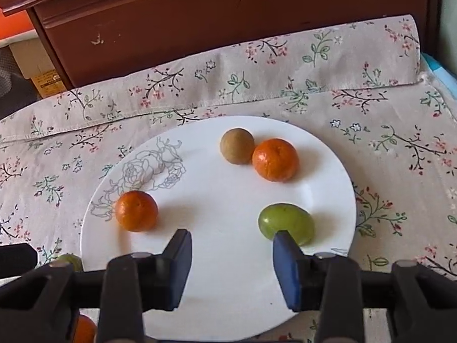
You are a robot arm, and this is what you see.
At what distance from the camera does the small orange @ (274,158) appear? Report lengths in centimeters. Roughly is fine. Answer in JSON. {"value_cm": 27}
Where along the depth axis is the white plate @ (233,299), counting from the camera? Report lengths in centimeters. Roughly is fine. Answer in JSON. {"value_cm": 22}
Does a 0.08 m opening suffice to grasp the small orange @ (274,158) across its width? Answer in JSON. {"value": true}
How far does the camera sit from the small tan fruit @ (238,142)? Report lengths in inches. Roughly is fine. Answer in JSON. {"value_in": 12}
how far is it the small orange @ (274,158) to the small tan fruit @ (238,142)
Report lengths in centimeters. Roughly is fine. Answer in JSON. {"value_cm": 4}
